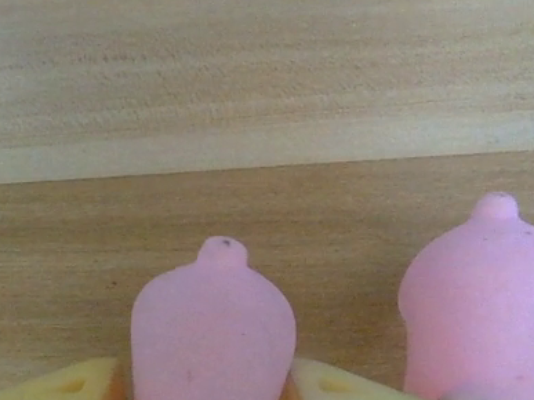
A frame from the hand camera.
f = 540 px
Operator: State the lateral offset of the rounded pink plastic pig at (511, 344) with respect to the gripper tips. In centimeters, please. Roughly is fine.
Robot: Just about 4 cm to the right.
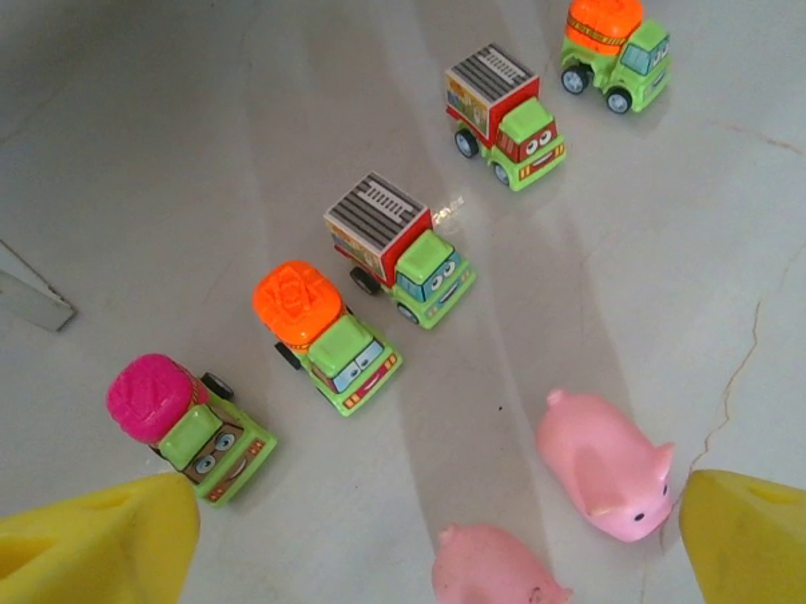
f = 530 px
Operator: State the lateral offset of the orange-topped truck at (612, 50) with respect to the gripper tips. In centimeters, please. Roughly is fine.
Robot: Just about 8 cm to the right.
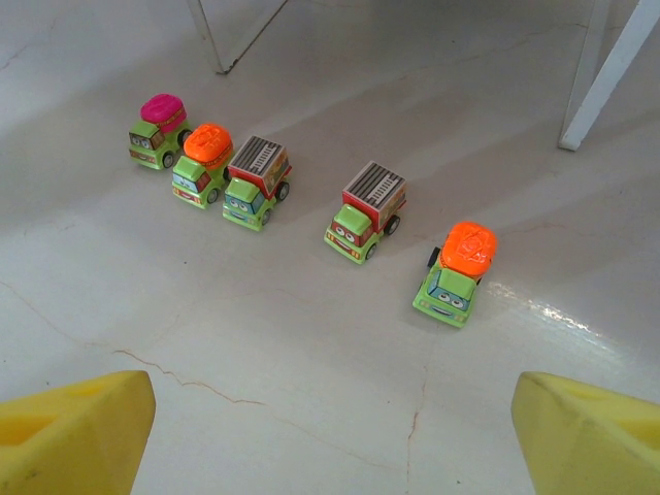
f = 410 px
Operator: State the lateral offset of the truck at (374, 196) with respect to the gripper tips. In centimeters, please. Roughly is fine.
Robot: Just about 2 cm to the right.
